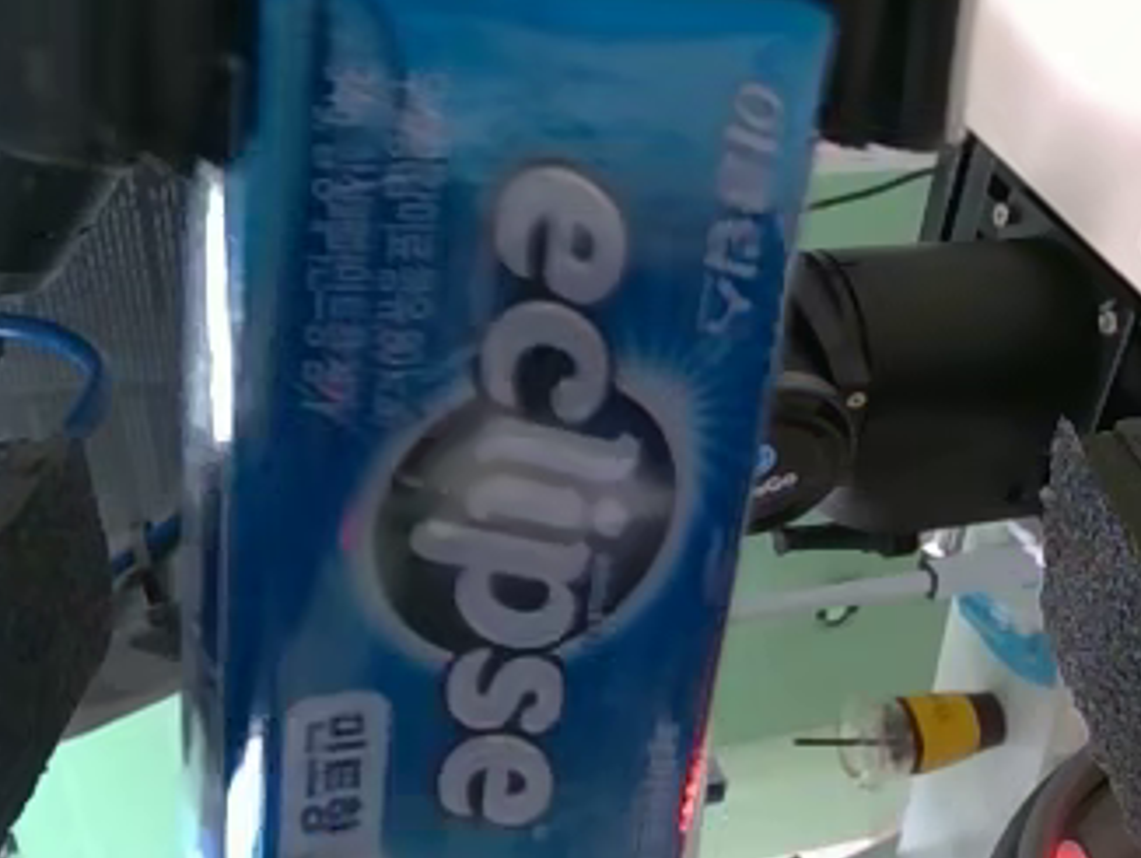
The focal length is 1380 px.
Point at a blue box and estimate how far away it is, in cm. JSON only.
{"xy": [498, 225], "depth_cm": 9.4}
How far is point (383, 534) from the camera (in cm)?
9.8
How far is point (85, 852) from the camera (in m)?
1.596
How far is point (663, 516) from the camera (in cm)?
10.7
